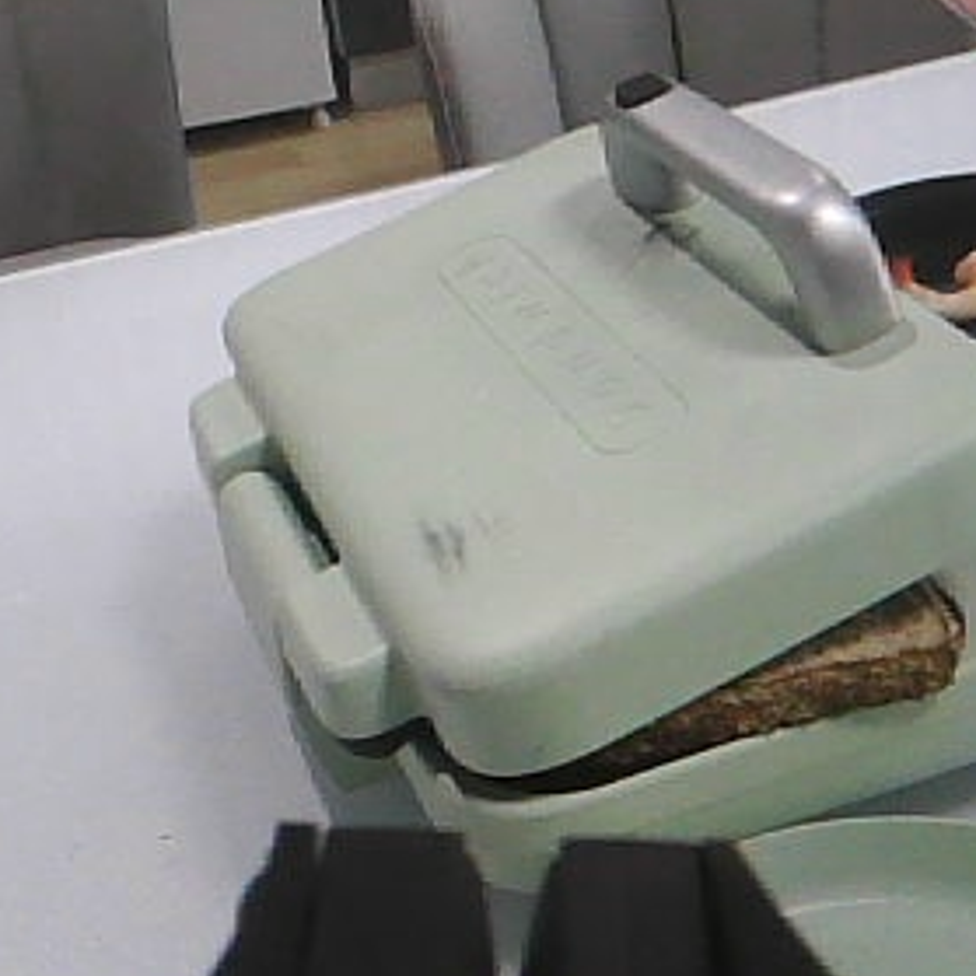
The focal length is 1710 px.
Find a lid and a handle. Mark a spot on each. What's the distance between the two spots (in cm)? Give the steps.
Lid: at (585, 470), depth ≈ 43.0 cm
Handle: at (666, 138), depth ≈ 47.9 cm
Difference across the image ≈ 9.8 cm
Depth difference = 47.9 - 43.0 = 4.9 cm
Straight-line distance = sqrt(difference across the image^2 + depth difference^2) = sqrt(9.8^2 + 4.9^2) = 11.0 cm
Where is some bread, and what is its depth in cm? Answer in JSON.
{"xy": [897, 648], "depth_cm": 41.4}
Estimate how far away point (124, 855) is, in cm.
49.0
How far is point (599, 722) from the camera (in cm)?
39.6
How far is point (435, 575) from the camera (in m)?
0.42
